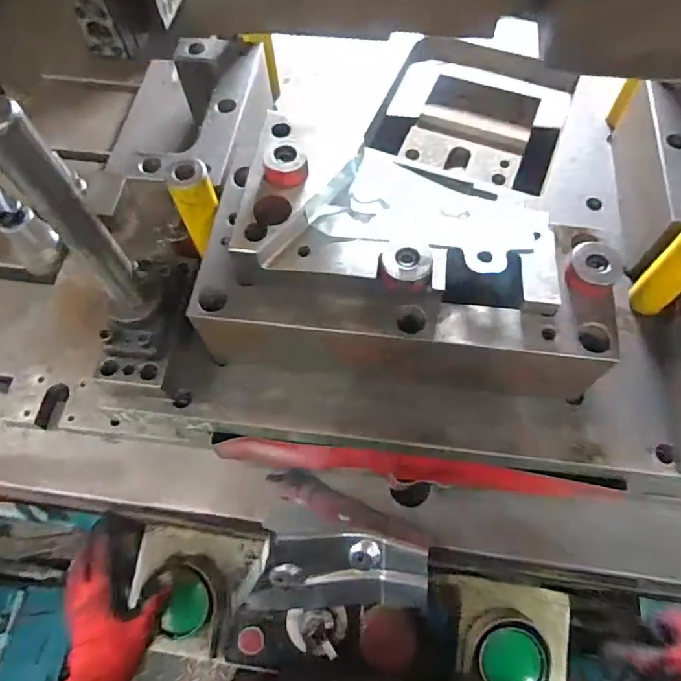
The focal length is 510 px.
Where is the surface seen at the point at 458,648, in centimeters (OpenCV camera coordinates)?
(13.5, 35.1, 58.2)

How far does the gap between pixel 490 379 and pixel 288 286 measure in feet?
0.744

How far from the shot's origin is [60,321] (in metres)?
0.707

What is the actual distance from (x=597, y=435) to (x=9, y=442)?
712 millimetres

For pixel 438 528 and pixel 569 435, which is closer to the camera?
pixel 569 435

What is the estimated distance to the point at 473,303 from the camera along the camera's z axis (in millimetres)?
459

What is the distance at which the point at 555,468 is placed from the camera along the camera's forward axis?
1.675 ft

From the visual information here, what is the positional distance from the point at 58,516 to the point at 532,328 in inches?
39.76

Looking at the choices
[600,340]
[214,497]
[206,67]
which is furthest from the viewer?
[214,497]

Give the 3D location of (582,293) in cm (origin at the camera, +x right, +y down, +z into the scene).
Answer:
(21.7, -4.2, 45.4)

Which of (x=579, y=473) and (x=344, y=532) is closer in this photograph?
(x=579, y=473)

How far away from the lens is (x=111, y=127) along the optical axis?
907 mm

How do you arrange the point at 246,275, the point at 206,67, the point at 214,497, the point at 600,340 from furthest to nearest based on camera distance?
the point at 214,497, the point at 206,67, the point at 246,275, the point at 600,340

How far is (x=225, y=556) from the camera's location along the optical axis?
0.609 metres

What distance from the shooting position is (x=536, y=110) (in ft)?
2.612

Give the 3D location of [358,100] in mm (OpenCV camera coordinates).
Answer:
(26, -339, 724)

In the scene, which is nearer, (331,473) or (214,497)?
(331,473)

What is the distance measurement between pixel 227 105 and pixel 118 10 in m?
0.166

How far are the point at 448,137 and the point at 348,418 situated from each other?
1.538 feet

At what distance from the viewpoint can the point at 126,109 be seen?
3.011 ft

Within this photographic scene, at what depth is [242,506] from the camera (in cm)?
71.6

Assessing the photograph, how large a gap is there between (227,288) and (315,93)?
404 mm

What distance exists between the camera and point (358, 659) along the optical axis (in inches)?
22.66
